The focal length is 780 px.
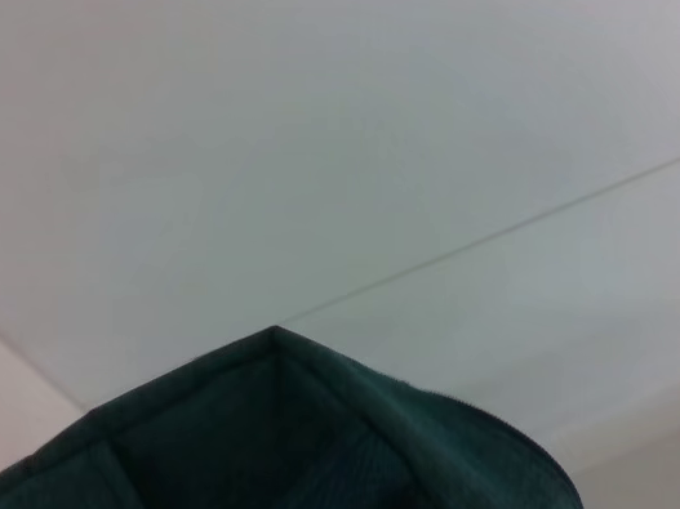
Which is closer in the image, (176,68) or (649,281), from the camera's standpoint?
(176,68)

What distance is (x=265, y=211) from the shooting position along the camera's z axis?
52.1 centimetres

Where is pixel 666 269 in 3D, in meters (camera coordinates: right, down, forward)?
(0.326, 0.016, 0.792)

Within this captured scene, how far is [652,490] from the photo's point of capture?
4.201 ft

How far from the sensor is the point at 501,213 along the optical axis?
612mm

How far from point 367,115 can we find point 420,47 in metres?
0.053

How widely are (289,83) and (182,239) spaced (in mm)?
137

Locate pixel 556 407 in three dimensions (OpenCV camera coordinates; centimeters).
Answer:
(28.1, 20.0, 102.0)

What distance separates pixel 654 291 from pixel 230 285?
0.480 meters

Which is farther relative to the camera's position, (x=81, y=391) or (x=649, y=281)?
(x=649, y=281)

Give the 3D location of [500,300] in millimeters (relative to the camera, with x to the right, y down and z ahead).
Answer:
(148, 43, 728)

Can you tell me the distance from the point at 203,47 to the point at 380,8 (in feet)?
0.313

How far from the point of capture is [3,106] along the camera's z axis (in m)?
0.392

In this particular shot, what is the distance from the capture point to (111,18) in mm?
375

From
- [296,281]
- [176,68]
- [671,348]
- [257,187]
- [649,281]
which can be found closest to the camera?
[176,68]

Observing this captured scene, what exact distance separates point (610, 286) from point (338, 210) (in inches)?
14.38

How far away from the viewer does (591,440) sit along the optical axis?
3.896ft

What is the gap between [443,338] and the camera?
2.476 ft

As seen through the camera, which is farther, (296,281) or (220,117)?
(296,281)

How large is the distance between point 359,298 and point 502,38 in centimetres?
25.5

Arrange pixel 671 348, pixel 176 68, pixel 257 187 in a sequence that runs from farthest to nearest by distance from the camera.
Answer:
pixel 671 348 → pixel 257 187 → pixel 176 68

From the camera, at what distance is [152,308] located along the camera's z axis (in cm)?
56.8

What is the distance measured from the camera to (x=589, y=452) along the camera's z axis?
4.089ft
